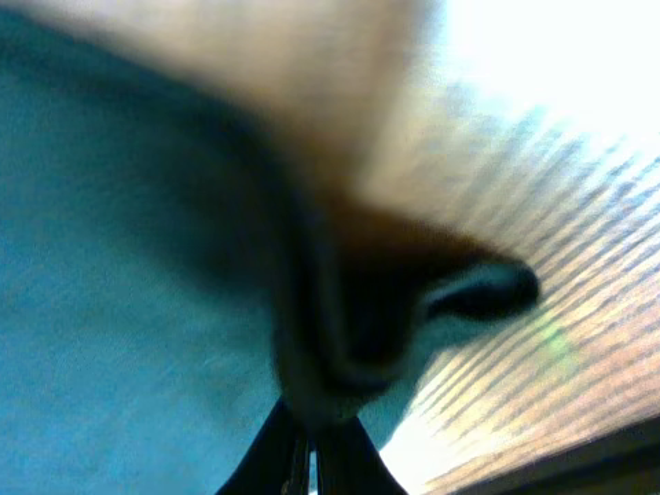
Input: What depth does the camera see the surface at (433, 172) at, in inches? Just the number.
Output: 3
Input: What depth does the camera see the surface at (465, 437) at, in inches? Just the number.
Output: 6
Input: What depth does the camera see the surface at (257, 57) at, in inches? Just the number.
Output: 2
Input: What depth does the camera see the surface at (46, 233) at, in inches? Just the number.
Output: 3
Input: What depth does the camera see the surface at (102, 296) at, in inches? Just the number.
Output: 4
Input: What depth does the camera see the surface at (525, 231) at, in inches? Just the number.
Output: 3
